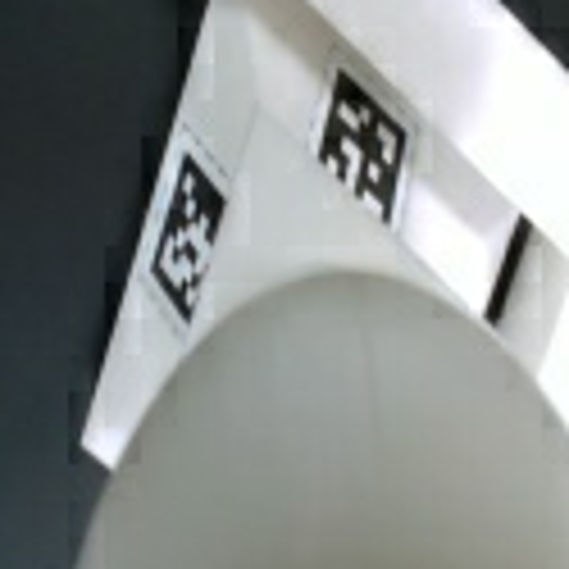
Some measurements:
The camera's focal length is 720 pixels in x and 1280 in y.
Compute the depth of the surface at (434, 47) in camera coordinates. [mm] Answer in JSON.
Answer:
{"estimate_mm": 160}
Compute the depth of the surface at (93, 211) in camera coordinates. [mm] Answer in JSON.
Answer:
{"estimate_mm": 194}
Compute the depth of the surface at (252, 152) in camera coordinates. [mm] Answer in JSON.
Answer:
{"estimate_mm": 130}
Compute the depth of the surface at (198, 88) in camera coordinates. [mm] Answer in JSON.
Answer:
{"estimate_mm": 179}
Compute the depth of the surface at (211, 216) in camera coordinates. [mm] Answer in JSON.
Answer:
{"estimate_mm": 175}
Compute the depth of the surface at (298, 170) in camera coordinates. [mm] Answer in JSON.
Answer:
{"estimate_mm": 131}
